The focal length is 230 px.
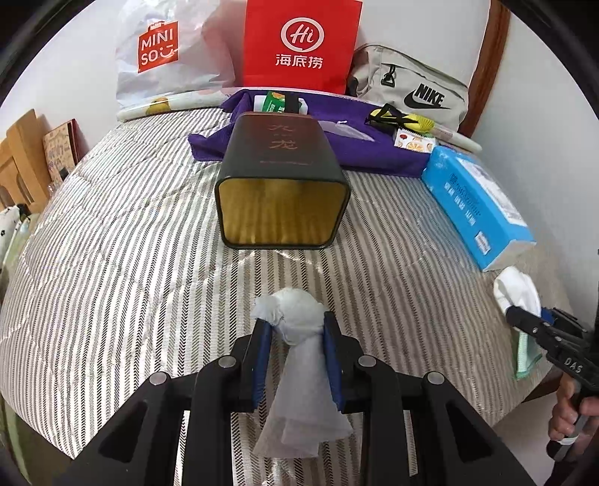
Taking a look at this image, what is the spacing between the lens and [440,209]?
237 millimetres

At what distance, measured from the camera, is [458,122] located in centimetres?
41.7

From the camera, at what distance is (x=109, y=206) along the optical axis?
177mm

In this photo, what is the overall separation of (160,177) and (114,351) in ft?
0.601

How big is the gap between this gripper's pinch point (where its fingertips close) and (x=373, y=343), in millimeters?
54

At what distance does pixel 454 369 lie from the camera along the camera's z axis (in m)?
0.127

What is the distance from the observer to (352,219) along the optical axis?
0.657 feet

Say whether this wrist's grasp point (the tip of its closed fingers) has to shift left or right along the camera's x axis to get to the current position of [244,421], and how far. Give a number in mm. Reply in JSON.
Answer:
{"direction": "left", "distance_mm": 27}

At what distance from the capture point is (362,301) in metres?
0.152

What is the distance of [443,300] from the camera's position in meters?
0.161

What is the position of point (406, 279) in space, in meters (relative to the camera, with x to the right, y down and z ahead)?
(0.088, 0.016, 0.168)

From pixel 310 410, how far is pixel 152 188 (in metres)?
0.235

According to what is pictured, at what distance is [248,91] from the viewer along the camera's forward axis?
30.1 centimetres

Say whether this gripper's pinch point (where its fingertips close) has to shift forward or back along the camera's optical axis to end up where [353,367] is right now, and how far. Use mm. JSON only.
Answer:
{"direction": "back", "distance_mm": 59}

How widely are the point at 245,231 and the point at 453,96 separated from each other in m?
0.631

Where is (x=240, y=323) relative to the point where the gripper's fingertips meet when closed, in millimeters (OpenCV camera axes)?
(-33, 4, 3)

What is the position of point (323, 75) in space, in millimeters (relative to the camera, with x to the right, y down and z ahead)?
(59, -388, 367)

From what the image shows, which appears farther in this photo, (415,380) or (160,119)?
(160,119)

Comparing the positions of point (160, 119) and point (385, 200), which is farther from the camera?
point (160, 119)

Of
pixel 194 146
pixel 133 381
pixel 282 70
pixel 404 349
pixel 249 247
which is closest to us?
pixel 133 381

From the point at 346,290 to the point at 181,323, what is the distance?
0.367 ft

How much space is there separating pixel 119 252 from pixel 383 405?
19.8cm

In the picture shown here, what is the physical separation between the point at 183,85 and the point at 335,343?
468 mm

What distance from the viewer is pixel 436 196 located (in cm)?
24.2

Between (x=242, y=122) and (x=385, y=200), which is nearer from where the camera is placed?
(x=242, y=122)

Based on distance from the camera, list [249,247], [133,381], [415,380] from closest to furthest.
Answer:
1. [415,380]
2. [133,381]
3. [249,247]

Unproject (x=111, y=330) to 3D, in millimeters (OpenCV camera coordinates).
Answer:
(-125, 48, 113)
